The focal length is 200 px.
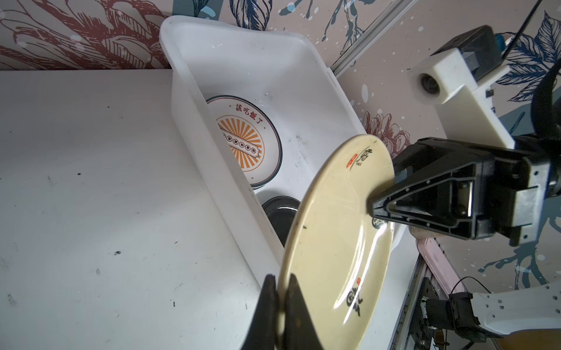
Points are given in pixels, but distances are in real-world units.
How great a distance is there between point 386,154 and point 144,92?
380 mm

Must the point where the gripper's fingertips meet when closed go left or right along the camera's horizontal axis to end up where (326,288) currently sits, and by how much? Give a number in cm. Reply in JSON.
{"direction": "right", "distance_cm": 3.5}

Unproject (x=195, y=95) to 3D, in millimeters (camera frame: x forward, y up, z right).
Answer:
(219, 78, -92)

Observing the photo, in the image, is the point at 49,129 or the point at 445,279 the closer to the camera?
the point at 49,129

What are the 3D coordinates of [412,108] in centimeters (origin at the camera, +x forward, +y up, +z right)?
(68.7, 20.2, 46.4)

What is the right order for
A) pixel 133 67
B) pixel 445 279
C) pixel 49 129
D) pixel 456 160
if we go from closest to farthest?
pixel 456 160 < pixel 49 129 < pixel 133 67 < pixel 445 279

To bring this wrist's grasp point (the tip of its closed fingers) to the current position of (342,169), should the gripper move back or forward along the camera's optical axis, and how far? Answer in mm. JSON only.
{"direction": "forward", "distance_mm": 31}

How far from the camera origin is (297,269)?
11.0 centimetres

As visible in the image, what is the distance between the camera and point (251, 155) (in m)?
0.388

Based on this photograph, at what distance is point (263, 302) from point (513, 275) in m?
1.001

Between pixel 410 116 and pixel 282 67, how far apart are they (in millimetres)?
523

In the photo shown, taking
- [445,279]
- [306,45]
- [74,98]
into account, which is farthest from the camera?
[445,279]

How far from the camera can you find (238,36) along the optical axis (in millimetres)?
310

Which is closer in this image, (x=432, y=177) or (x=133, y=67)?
(x=432, y=177)

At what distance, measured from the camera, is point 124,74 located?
329 millimetres

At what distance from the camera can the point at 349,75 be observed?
0.807 metres

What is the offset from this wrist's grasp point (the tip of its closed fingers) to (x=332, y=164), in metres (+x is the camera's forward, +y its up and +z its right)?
(0.009, 0.054, 0.029)

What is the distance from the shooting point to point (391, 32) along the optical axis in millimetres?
666

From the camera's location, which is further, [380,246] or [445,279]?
[445,279]

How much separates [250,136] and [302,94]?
0.528 ft

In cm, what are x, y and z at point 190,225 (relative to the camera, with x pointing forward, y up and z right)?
(30.4, -7.9, -13.7)

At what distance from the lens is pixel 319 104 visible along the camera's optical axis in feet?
1.452

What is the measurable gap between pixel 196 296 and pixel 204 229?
0.086 metres

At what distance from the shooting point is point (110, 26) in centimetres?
28.5

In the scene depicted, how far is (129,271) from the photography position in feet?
0.809

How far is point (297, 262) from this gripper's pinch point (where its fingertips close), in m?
0.019

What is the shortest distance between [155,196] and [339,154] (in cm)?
28.8
